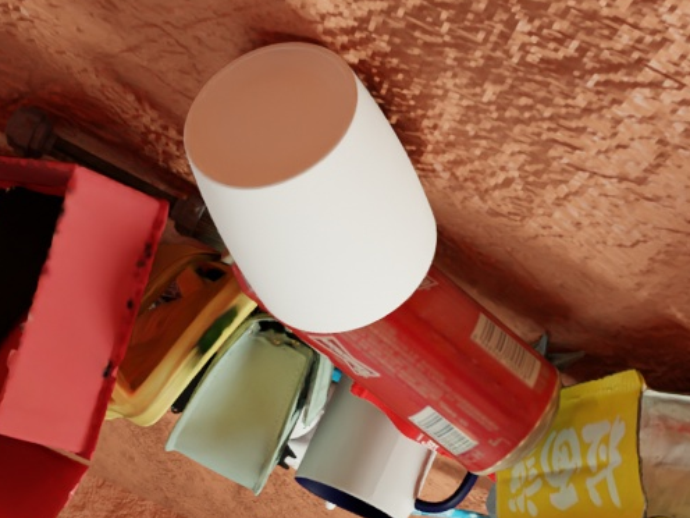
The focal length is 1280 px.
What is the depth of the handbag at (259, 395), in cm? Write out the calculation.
Opposite edges: (300, 340), (206, 468)
Physical size ~ 9.5 cm
Apparent size = sqrt((300 - 206)**2 + (468 - 340)**2) = 159 px
Distance from the camera = focal length * physical size / apparent size = 1280 * 9.5 / 159 = 76.5 cm
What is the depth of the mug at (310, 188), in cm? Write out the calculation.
Opposite edges: (241, 55), (379, 320)
Physical size ~ 11.8 cm
Apparent size = sqrt((379 - 241)**2 + (320 - 55)**2) = 299 px
Distance from the camera = focal length * physical size / apparent size = 1280 * 11.8 / 299 = 50.5 cm
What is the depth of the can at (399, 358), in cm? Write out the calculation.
Opposite edges: (273, 314), (557, 407)
Physical size ~ 14.2 cm
Apparent size = sqrt((557 - 273)**2 + (407 - 314)**2) = 299 px
Distance from the camera = focal length * physical size / apparent size = 1280 * 14.2 / 299 = 60.8 cm
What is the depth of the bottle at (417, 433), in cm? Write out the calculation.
Opposite edges: (350, 389), (475, 478)
Physical size ~ 9.5 cm
Apparent size = sqrt((475 - 350)**2 + (478 - 389)**2) = 153 px
Distance from the camera = focal length * physical size / apparent size = 1280 * 9.5 / 153 = 79.5 cm
